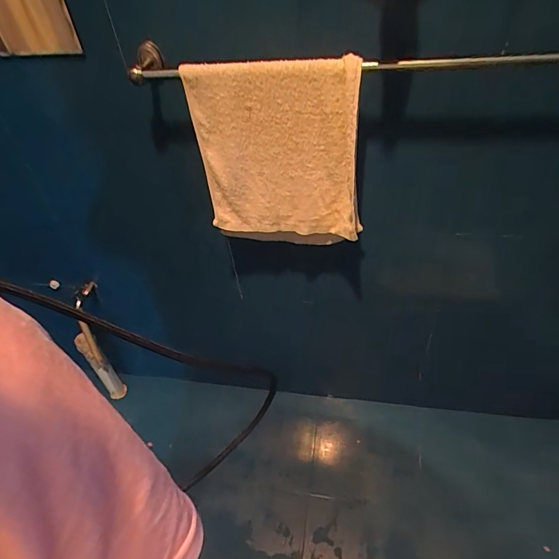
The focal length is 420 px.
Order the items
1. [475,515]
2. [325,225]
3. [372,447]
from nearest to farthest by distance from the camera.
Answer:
[325,225], [475,515], [372,447]

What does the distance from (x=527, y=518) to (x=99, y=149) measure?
1.524 m

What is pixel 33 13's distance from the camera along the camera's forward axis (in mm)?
1447

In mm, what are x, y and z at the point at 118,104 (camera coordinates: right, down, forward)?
(-369, -401, 959)

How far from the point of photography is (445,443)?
1.308 metres

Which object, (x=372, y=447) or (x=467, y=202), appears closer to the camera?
(x=467, y=202)

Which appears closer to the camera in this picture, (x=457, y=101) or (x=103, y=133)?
(x=457, y=101)

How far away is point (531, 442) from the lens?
4.233ft

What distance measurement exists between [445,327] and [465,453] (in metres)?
0.410

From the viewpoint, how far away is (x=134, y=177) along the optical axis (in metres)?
1.090

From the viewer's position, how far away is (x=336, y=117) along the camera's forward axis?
0.688 meters

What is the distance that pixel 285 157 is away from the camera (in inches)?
30.27

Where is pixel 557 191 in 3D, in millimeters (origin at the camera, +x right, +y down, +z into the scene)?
(631, -201, 952)

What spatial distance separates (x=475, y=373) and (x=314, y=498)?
74.0 cm

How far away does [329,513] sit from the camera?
3.947 ft

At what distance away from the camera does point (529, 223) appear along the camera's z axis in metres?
1.080

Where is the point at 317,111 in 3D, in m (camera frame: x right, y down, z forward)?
(0.063, -0.279, 0.695)

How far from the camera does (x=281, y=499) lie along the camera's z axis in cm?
122.7

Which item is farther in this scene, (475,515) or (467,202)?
(475,515)

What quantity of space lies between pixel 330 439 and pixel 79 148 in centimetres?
113.2

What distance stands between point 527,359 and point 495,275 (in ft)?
1.213

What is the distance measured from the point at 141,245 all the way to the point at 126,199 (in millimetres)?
141

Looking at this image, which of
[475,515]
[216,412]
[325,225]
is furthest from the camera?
[216,412]
